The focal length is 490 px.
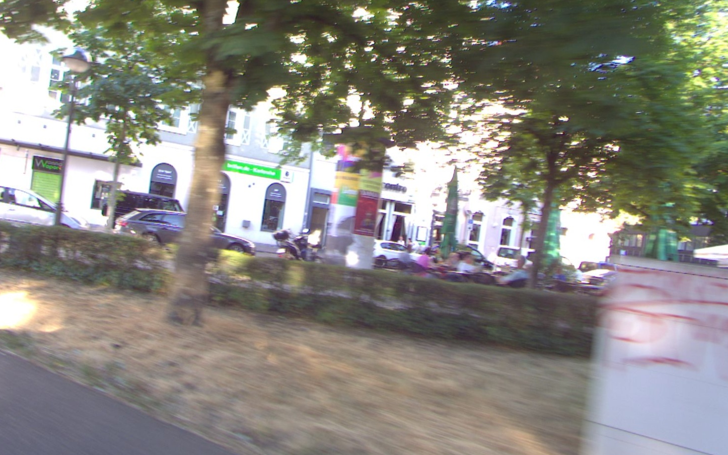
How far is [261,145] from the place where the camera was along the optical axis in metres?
27.3

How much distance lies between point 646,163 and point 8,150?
967 inches

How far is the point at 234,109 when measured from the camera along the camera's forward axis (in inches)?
195

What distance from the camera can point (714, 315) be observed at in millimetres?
2935

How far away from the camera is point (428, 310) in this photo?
6.79m

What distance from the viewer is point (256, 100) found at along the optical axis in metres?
4.74

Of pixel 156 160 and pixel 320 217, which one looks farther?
pixel 320 217

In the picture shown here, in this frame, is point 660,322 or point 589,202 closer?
point 660,322

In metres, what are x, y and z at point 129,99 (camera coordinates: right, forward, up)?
(-6.00, 12.11, 3.15)

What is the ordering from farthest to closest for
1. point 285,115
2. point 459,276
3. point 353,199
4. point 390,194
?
point 390,194 → point 353,199 → point 459,276 → point 285,115

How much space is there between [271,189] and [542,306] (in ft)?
74.0

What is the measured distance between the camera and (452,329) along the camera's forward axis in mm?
6721

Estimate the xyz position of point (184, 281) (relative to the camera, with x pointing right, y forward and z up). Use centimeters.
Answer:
(-188, 500, -55)

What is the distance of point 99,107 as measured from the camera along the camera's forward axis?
12.1m

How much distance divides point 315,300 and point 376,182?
21.8 feet

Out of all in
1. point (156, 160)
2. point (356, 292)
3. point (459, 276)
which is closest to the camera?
point (356, 292)

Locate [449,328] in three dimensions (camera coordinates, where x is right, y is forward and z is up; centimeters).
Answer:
(114, 673, -131)

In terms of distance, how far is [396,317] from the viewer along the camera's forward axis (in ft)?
22.3

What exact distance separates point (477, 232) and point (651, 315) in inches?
1327

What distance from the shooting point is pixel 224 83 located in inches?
196

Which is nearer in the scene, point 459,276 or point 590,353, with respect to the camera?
point 590,353

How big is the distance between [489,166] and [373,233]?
3333mm

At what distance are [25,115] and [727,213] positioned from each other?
107 ft
